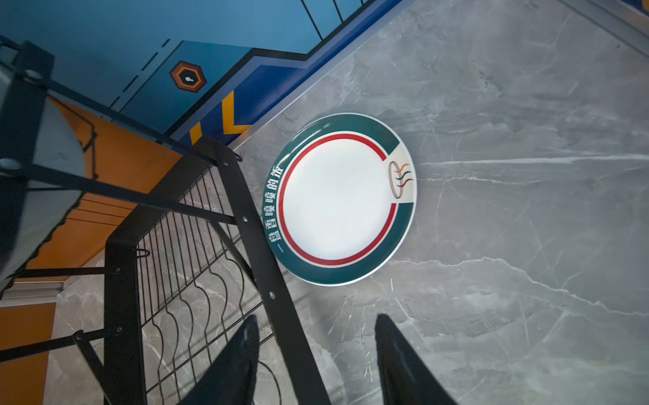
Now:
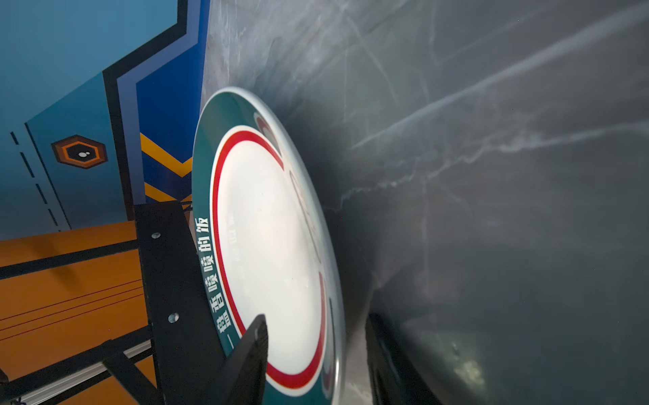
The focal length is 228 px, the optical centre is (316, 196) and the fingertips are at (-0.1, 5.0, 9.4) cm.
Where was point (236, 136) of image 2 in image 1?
[349, 136]
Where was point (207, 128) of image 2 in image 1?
[331, 123]
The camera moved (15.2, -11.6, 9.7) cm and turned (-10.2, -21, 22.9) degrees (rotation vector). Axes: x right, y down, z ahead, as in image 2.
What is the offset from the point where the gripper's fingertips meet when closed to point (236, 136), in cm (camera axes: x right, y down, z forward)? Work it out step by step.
In image 1: (349, 136)
Lens distortion: small
With the camera's turn undone = (349, 136) rotated by (10.2, 21, -22.9) degrees = (405, 52)
Parallax in x = 405 - 236 = 169 px
Pixels from centre = 405 - 316 = 89 px
Depth = (focal length * move right - pixels from centre * move ahead) / parallax = (228 * 15.2 - 89 * 9.7) / 169 = (3465.6 - 863.3) / 169 = 2602.3 / 169 = 15.4 cm
Right of the camera: about -5.4 cm
Down from the camera: about -3.7 cm
From the fingertips = (right, down, depth) - fingertips = (-5.4, -3.7, 15.4) - (-0.1, 5.0, 9.4) = (-5.3, -8.7, 6.0) cm
Between the fingers? no
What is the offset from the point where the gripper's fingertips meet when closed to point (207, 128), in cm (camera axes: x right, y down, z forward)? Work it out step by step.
In image 1: (331, 123)
Lens distortion: small
With the camera's turn undone = (331, 123) rotated by (10.2, 21, -22.9) degrees = (379, 50)
Parallax in x = 379 - 207 = 172 px
Pixels from centre = 379 - 316 = 63 px
Depth = (focal length * move right - pixels from centre * move ahead) / parallax = (228 * 15.2 - 63 * 9.7) / 172 = (3465.6 - 611.1) / 172 = 2854.5 / 172 = 16.6 cm
Right of the camera: about -8.0 cm
Down from the camera: about -4.6 cm
From the fingertips = (right, down, depth) - fingertips = (-8.0, -4.6, 16.6) - (-0.1, 5.0, 9.4) = (-7.9, -9.6, 7.2) cm
Between the fingers? no
